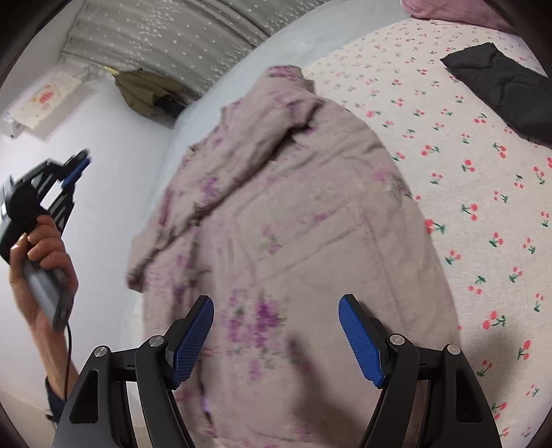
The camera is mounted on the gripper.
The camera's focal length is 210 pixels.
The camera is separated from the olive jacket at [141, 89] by 134.4 cm.
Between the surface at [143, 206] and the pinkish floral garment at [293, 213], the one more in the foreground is the pinkish floral garment at [293, 213].
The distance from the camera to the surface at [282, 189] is 22.7 cm.
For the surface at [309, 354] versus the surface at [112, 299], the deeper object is the surface at [112, 299].
